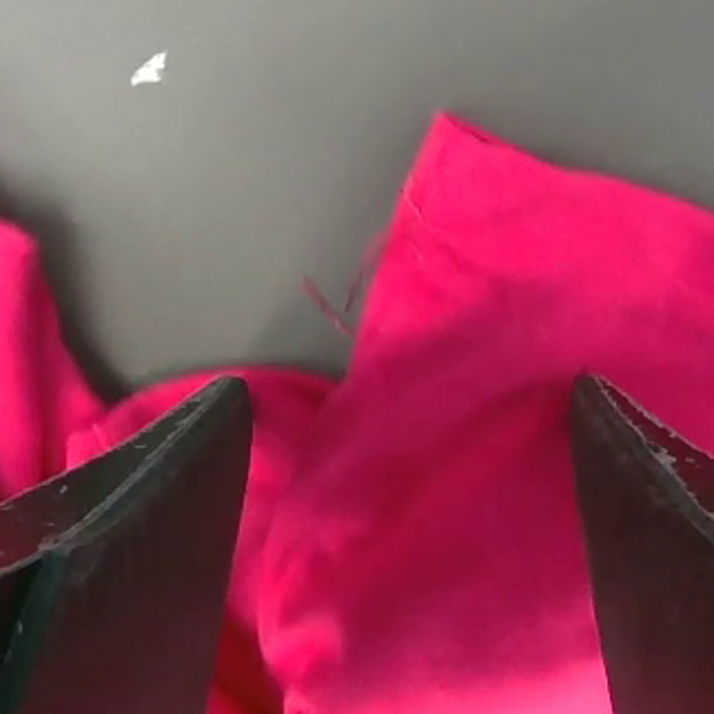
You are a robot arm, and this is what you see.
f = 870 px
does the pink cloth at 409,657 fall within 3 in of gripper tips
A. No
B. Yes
B
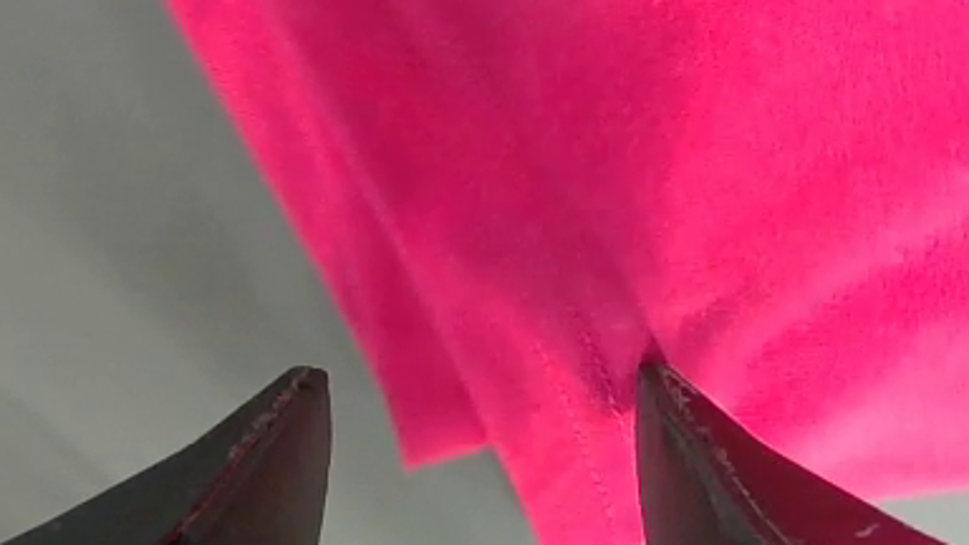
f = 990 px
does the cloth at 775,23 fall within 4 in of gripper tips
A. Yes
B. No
A
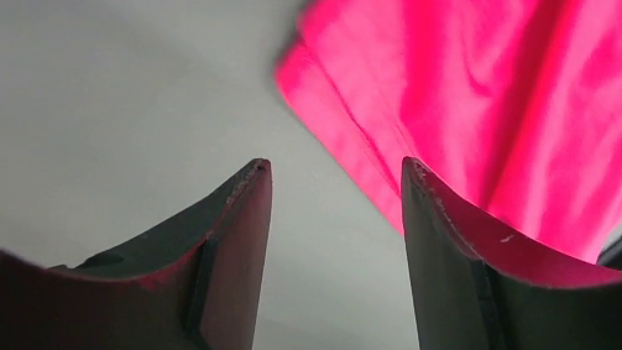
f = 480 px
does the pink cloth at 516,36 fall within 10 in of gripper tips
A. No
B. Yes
B
